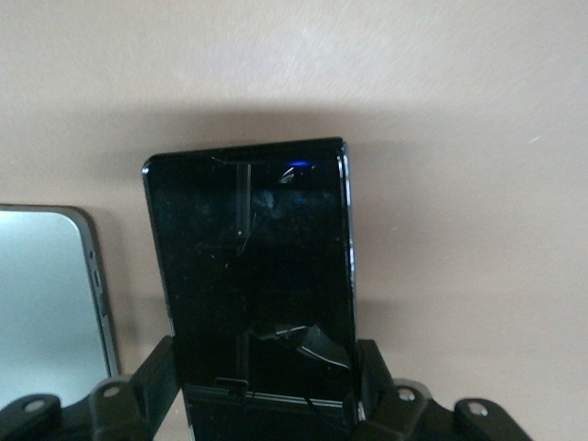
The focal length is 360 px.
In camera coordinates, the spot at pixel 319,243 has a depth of 11.7 centimeters.
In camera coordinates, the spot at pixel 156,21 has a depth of 13.6 centimeters.
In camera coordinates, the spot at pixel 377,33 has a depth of 13.6 centimeters.
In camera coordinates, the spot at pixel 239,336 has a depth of 13.0 centimeters.
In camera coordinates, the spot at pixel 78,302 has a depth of 16.7 centimeters.
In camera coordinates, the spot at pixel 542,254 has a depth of 16.3 centimeters.
